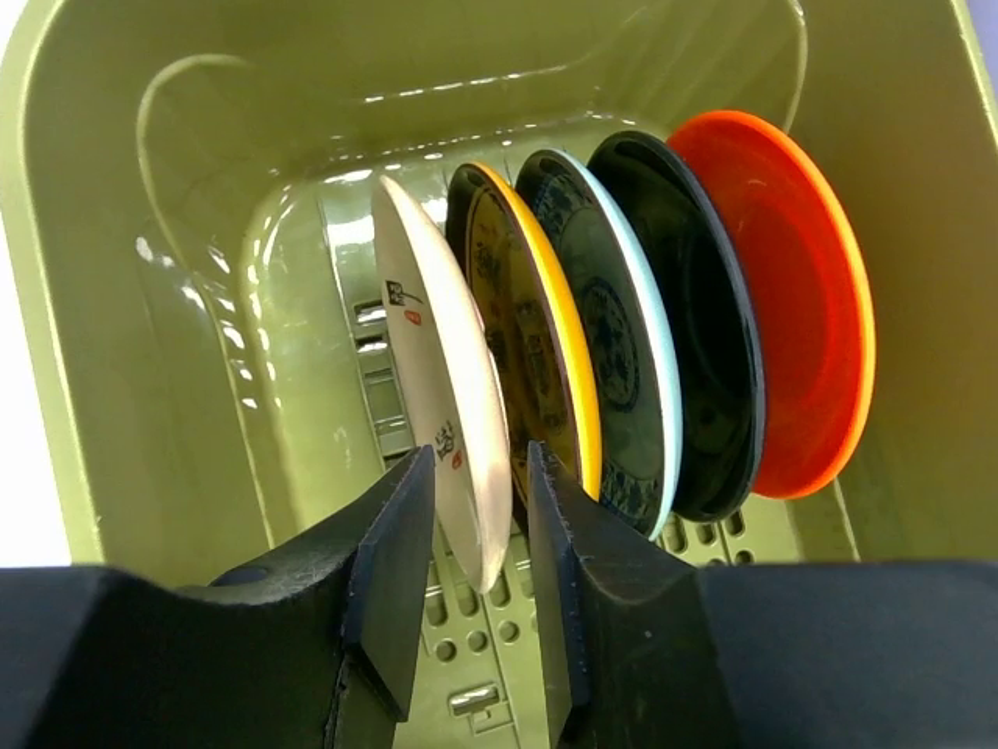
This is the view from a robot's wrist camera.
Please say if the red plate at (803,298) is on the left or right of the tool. Right
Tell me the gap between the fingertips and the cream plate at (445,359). 3 centimeters
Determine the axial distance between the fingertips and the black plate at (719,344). 4 centimeters
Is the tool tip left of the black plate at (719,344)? Yes
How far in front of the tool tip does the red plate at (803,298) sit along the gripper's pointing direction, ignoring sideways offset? 7 centimeters
